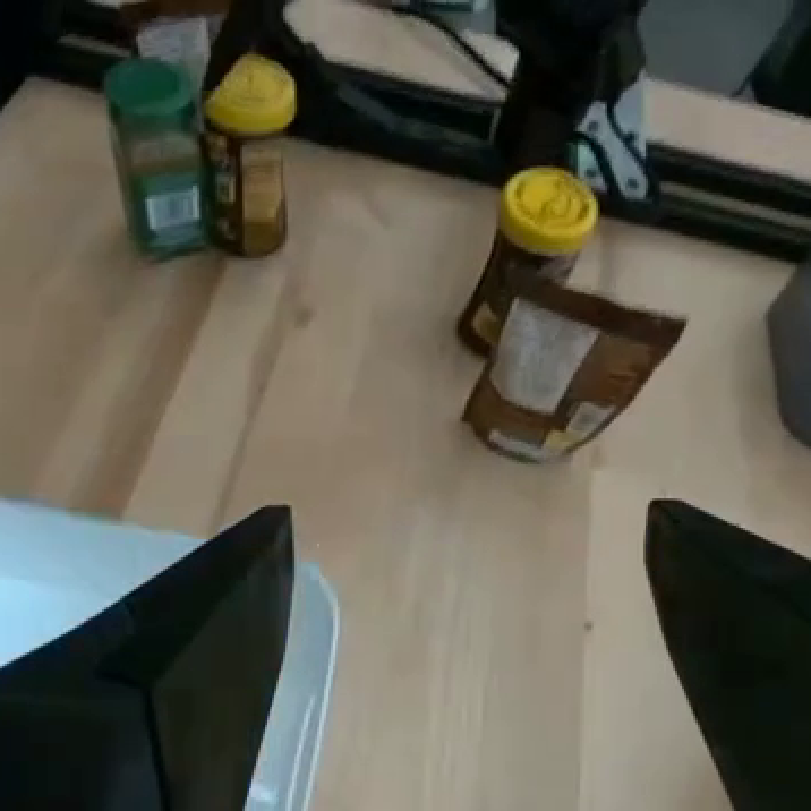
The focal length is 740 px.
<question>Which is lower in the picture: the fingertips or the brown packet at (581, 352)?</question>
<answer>The fingertips are lower in the picture.</answer>
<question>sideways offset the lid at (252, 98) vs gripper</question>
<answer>8.5 cm to the left, approximately.</answer>
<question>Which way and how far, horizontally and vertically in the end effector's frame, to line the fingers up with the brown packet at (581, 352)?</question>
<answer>Shift 7.1 cm to the right and 3.7 cm down.</answer>
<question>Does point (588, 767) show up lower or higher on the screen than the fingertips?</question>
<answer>In the frame, point (588, 767) appears lower than the fingertips.</answer>
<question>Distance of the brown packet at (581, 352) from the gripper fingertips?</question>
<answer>approx 24.0 cm</answer>
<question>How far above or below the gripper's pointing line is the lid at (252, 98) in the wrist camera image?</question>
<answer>You need 7.3 cm up.</answer>
